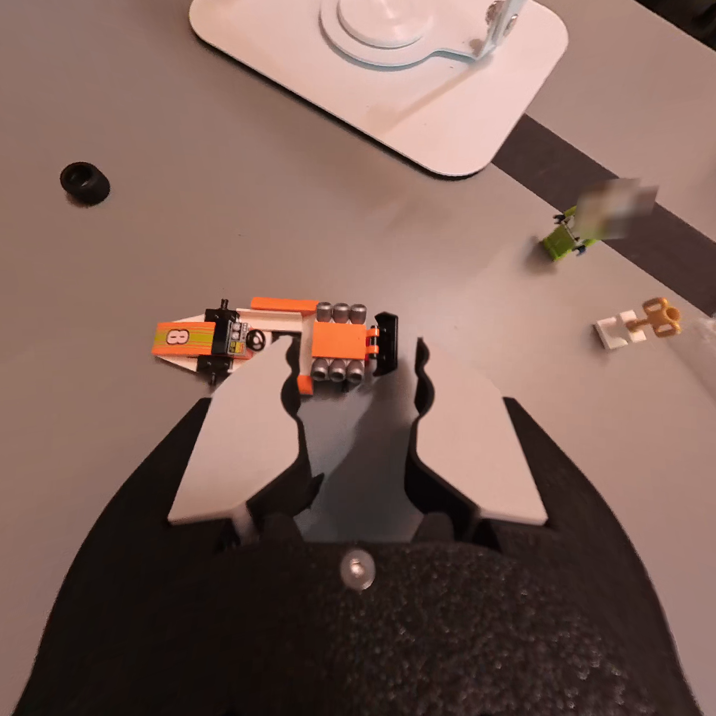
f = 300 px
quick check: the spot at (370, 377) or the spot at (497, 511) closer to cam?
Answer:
spot at (497, 511)
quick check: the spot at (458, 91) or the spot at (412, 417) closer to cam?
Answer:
spot at (412, 417)
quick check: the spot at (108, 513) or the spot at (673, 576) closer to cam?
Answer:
spot at (108, 513)
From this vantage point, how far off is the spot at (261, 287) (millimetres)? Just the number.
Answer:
167
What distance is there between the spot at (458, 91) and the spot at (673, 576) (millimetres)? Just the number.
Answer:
296
